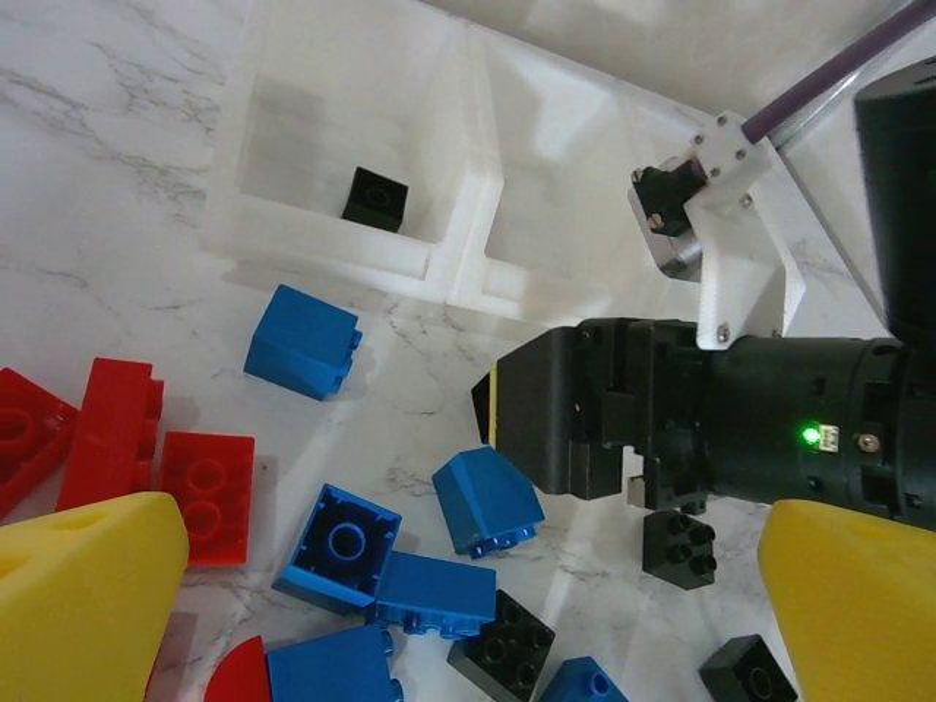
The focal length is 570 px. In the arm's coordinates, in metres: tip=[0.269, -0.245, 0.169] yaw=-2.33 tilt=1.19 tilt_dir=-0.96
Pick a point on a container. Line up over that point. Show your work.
Container: at (293, 139)
Spot straight below the gripper: (298, 635)
Offset right in the image ~ -0.049 m
Offset up in the image ~ 0.272 m
Image right, in the arm's axes = (cos(yaw), sin(yaw)) = (cos(-2.33), sin(-2.33)) = (-0.688, -0.725)
Image up, in the arm's axes = (-sin(yaw), cos(yaw)) = (0.725, -0.688)
Move = offset right * image right + offset up * image up = -0.049 * (-0.688, -0.725) + 0.272 * (0.725, -0.688) = (0.231, -0.152) m
New position = tip + move = (0.269, -0.245) + (0.231, -0.152) = (0.500, -0.397) m
Length of the move = sqrt(0.231**2 + (-0.152)**2) = 0.277 m
Lined up to begin with (within 0.02 m)? 0.277 >= 0.02, so no
